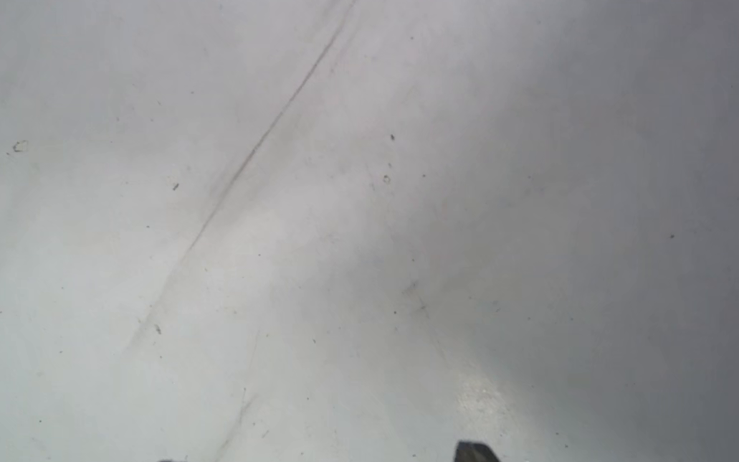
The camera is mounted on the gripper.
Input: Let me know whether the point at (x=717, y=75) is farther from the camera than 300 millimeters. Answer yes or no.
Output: No.
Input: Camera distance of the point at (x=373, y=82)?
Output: Looking through the camera, the point at (x=373, y=82) is about 139 millimeters away.
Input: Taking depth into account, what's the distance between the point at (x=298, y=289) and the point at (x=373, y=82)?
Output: In the real scene, the point at (x=298, y=289) and the point at (x=373, y=82) are separated by 66 millimeters, point to point.
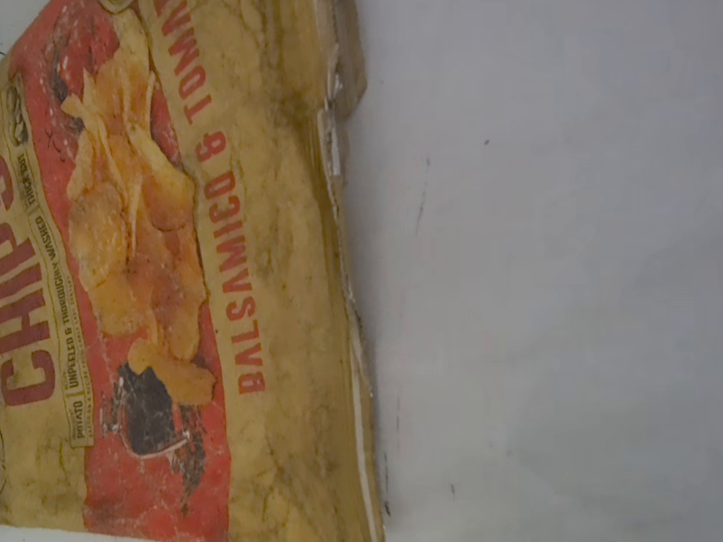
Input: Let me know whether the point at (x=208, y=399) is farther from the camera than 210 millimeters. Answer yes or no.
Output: No.
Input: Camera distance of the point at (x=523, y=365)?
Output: Looking through the camera, the point at (x=523, y=365) is about 116 millimeters away.
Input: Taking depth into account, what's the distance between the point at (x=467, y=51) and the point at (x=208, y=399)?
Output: In the real scene, the point at (x=467, y=51) and the point at (x=208, y=399) are separated by 114 millimeters, point to point.
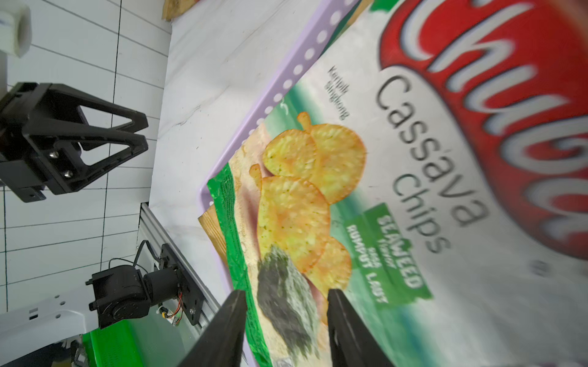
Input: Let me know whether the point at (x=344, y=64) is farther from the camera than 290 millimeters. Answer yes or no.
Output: No.
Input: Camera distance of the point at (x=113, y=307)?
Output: Looking through the camera, the point at (x=113, y=307) is about 354 millimeters away.
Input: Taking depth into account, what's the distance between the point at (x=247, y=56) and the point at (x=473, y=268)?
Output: In the real scene, the point at (x=247, y=56) and the point at (x=473, y=268) are separated by 366 millimeters, point to point.
